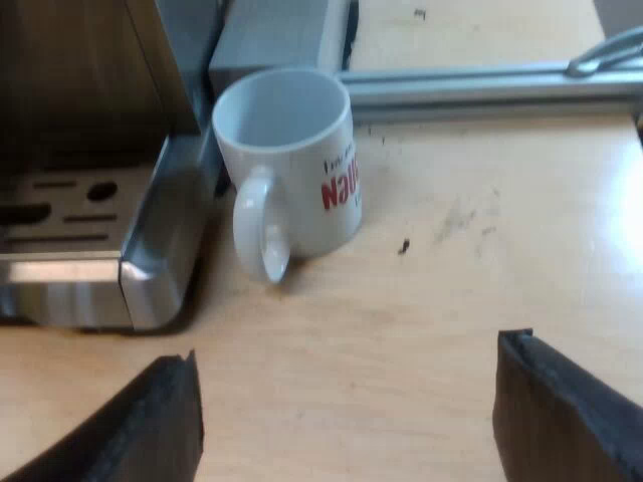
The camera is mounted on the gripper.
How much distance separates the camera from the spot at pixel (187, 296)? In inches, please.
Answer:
15.4 inches
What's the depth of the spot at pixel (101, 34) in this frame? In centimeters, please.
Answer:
37.2 centimeters
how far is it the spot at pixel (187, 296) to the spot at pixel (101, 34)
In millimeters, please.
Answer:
167 millimeters
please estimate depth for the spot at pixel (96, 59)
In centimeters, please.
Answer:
38.5 centimeters
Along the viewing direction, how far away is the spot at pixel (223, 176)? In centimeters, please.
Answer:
44.4 centimeters
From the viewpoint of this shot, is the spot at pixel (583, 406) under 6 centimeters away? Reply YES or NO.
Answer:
NO
